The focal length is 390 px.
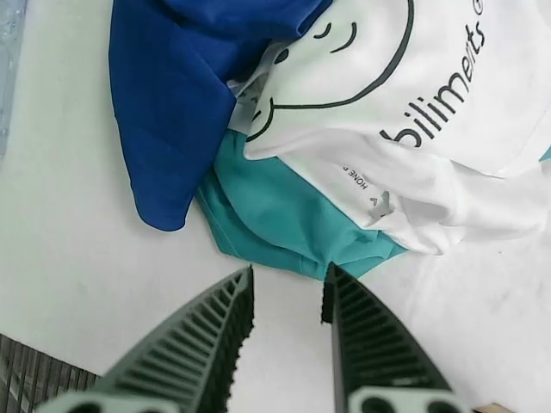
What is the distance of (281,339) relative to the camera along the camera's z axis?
28.6cm

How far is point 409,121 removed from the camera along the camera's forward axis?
17.5 cm

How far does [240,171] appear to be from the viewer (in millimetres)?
251

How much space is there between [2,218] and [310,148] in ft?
0.98

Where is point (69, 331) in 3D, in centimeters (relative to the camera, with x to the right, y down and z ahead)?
(-17.6, 10.6, 33.1)

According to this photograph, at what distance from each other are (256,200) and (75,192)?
0.17 meters

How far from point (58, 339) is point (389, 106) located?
0.33 meters

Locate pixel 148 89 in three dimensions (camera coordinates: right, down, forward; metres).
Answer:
(-0.078, -0.072, 0.237)

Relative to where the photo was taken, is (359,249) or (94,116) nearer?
(359,249)

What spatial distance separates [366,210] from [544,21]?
15.6cm

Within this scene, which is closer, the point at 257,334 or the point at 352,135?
the point at 352,135

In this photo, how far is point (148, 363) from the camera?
0.09 metres

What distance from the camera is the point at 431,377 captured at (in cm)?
8.3

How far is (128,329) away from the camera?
0.32 metres

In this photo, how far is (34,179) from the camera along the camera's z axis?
1.085ft

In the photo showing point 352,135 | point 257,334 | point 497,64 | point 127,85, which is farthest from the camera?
point 257,334

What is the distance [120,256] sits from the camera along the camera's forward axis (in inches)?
12.39

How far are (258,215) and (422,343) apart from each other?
140 mm

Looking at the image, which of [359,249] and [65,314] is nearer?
[359,249]

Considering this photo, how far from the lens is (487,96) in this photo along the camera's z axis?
0.20 metres

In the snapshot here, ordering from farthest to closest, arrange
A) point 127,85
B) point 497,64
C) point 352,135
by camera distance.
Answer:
point 127,85
point 497,64
point 352,135

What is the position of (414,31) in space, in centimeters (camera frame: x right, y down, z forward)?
(6.6, -8.3, 18.5)

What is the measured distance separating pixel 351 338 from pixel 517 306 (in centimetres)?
20.3
